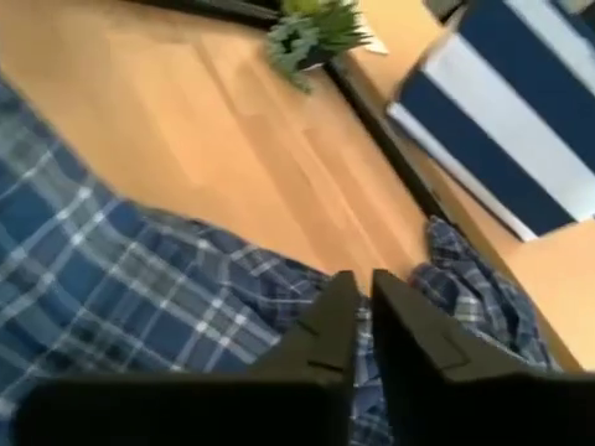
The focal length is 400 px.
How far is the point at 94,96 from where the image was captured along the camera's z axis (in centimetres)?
36.5

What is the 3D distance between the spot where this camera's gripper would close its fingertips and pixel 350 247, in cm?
33.8

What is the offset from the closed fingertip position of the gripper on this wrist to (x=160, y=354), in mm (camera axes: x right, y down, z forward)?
(-101, 61, 141)

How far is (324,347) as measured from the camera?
63 millimetres

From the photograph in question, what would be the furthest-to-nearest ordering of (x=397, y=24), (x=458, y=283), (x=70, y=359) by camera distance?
(x=397, y=24)
(x=458, y=283)
(x=70, y=359)

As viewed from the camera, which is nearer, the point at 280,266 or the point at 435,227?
the point at 280,266

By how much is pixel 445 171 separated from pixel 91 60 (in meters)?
0.504

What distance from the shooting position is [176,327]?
10.28 inches

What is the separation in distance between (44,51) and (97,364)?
282mm

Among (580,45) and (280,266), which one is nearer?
(280,266)

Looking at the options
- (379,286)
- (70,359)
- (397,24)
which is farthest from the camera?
(397,24)

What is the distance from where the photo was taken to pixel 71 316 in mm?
234

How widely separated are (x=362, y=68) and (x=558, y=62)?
29.8 cm

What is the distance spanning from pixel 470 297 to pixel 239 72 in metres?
0.385

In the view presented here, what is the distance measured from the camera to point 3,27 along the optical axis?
0.353 metres

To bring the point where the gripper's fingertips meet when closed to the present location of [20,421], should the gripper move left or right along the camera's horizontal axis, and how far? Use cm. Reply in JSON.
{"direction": "left", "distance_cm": 4.4}

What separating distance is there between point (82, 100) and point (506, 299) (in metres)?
0.493

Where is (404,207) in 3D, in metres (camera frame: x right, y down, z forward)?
(0.150, -0.022, 0.555)

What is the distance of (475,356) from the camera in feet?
0.195

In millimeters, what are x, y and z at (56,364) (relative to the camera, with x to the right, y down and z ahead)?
(-128, 76, 223)

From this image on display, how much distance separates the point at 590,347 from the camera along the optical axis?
59.8 cm

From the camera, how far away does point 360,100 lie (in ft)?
2.047

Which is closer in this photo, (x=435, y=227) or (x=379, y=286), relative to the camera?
(x=379, y=286)

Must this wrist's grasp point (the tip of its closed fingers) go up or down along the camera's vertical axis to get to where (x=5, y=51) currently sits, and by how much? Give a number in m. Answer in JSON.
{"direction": "up", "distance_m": 0.157}

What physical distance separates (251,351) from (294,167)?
0.245 m

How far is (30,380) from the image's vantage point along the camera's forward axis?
0.211 metres

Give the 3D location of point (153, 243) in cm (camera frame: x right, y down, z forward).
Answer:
(-9.7, 1.4, 28.0)
